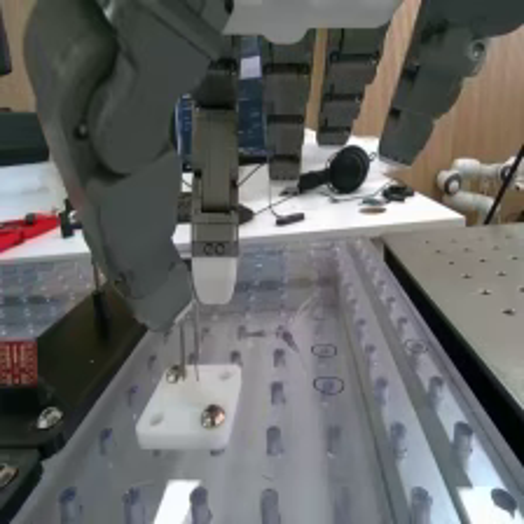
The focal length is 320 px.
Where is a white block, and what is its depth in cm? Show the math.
Pixel: (171, 419)
Opposite edges: (146, 407), (235, 407)
Size in the image = 235 − 146 = 89 px
True size ≈ 4.0 cm
Distance from the camera = focal length × true size / size in the image = 320 × 4.0 / 89 = 14.4 cm
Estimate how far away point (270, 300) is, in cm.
23.8
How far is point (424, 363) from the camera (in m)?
0.160
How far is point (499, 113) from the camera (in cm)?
234.8
